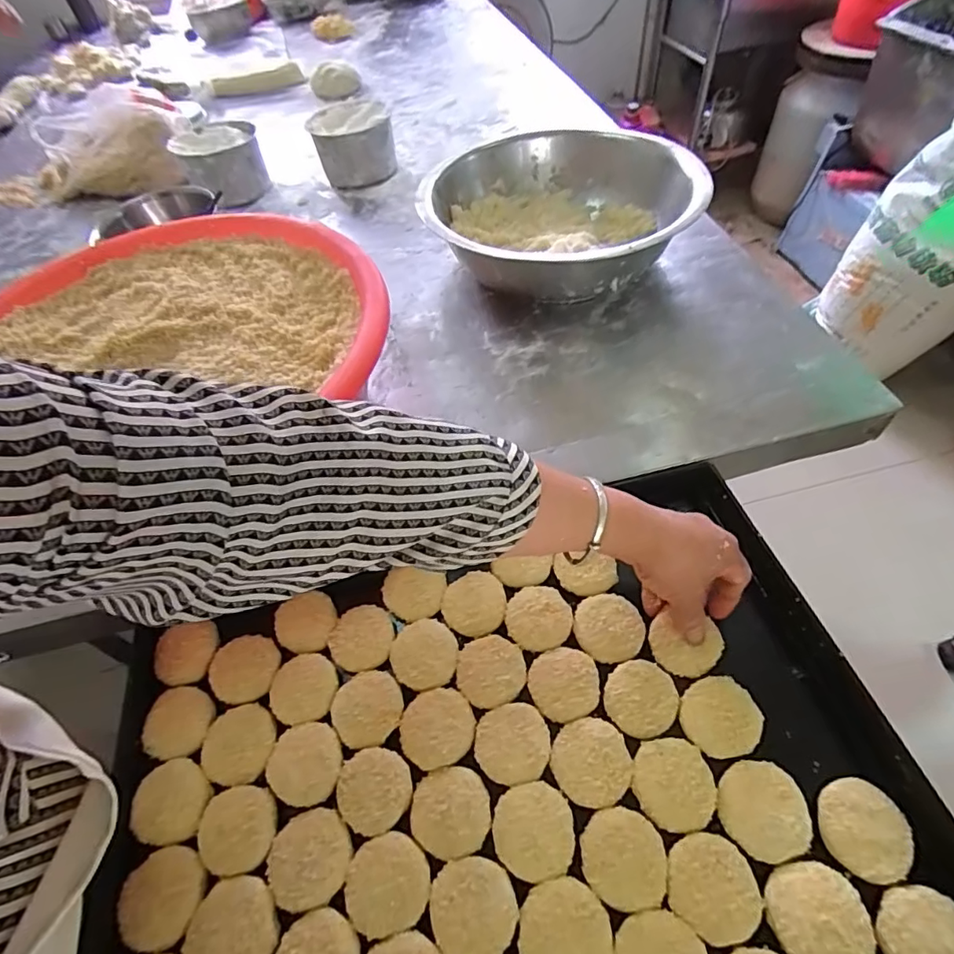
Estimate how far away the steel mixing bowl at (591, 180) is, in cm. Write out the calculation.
Opposite edges: (415, 202), (712, 200)
Physical size ≈ 40.2 cm
Size in the image = √((712 − 415)² + (202 − 200)²) = 297 px
Focal length ≈ 530 px
Depth = focal length × physical size / size in the image = 530 × 40.2 / 297 = 71.7 cm
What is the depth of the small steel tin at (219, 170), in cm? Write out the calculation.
Opposite edges: (208, 123), (233, 208)
Physical size ≈ 16.1 cm
Size in the image = √((233 − 208)² + (208 − 123)²) = 89 px
Depth = focal length × physical size / size in the image = 530 × 16.1 / 89 = 95.9 cm
